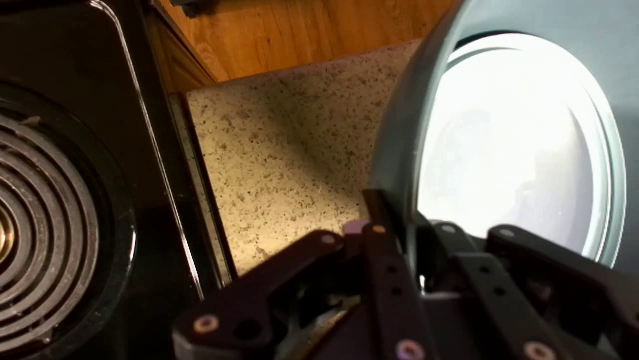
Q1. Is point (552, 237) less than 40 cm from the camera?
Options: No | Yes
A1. Yes

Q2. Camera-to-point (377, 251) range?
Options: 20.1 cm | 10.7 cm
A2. 10.7 cm

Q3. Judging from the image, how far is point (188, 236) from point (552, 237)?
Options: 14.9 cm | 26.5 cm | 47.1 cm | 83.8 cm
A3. 26.5 cm

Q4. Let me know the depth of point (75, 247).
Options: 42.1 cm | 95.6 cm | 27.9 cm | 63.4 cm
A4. 27.9 cm

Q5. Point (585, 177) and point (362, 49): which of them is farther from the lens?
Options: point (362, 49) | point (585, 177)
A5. point (362, 49)

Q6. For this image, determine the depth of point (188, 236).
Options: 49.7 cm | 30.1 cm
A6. 30.1 cm

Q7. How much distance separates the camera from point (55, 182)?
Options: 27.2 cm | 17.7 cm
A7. 27.2 cm

